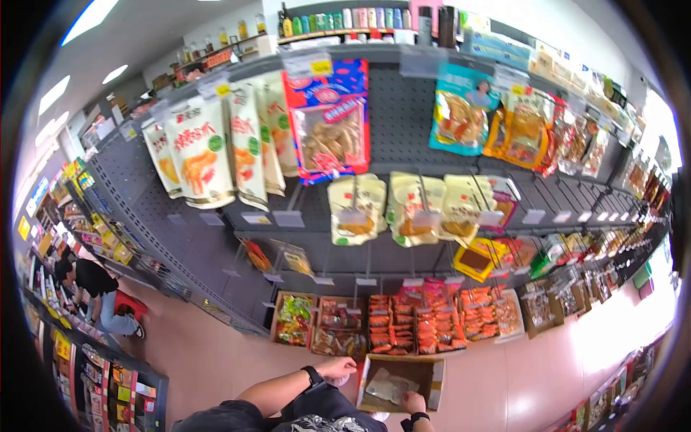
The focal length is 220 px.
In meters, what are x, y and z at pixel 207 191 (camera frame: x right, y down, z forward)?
(-0.316, -0.069, 0.414)

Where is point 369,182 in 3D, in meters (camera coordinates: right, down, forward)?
(0.048, -0.104, 0.567)

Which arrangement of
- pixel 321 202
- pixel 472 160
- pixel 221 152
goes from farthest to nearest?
pixel 321 202, pixel 472 160, pixel 221 152

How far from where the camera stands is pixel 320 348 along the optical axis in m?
1.165

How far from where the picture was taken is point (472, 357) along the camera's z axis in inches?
45.22

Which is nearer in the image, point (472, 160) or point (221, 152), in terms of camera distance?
point (221, 152)

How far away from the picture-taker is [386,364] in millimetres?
883

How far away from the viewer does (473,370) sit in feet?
3.660

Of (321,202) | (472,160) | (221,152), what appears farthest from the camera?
(321,202)

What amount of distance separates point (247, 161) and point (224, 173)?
0.095m

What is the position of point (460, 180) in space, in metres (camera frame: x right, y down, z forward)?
(0.305, -0.116, 0.549)

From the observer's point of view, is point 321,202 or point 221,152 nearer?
point 221,152

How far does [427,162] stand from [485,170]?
197 mm

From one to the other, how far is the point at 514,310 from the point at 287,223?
5.571 feet

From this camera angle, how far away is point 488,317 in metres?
1.111

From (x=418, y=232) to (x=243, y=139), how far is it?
1.692 feet

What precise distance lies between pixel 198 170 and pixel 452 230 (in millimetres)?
707

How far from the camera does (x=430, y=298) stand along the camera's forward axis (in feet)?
3.435

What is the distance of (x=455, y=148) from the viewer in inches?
19.17

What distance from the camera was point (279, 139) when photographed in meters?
0.434

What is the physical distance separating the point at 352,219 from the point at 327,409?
0.528 meters

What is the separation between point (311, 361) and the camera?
3.640 feet
